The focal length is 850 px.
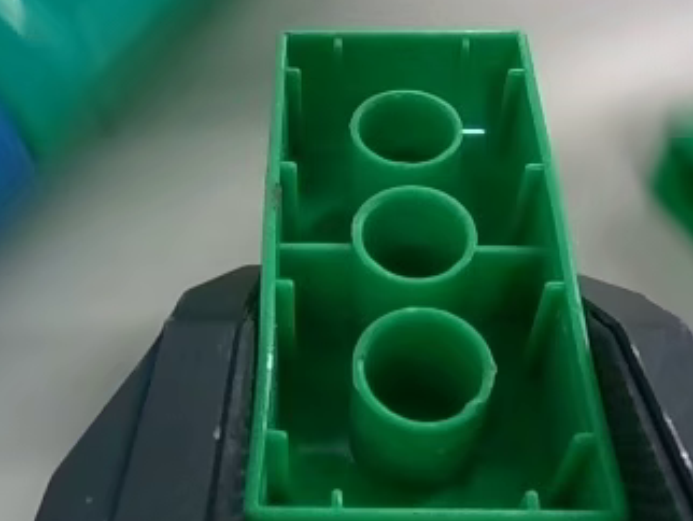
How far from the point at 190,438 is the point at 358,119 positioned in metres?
0.04

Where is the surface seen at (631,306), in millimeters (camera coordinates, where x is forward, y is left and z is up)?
(78, -26, -4)

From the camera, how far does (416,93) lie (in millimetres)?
96

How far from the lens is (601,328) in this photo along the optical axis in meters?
0.08

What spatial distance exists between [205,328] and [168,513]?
0.060 feet

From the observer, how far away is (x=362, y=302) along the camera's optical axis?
0.09 metres

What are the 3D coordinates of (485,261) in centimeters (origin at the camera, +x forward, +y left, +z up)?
(8.4, -1.4, 0.0)

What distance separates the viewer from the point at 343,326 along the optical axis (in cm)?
9.0

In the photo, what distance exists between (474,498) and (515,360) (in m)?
0.01

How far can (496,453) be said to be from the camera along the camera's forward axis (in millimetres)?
81

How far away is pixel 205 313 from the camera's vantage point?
77mm

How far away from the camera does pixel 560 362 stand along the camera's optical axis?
7.8 cm

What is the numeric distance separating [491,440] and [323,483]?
0.02 meters

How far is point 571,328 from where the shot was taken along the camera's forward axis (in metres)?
0.08

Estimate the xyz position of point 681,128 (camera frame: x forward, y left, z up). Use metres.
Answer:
(0.137, -0.054, 0.022)

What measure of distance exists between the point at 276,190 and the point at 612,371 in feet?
0.12

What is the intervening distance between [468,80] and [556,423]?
4.4 centimetres

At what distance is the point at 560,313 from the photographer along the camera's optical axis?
0.259 feet
